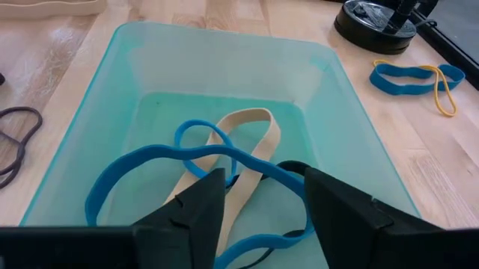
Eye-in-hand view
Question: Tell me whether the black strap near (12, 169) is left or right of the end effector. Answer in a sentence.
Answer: To bring the tool in line with the black strap near (12, 169), nudge it left.

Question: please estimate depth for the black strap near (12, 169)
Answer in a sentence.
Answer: The z-distance from the camera to the black strap near (12, 169) is 17 cm.

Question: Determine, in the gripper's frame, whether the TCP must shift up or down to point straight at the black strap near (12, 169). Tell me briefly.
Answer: Go down.

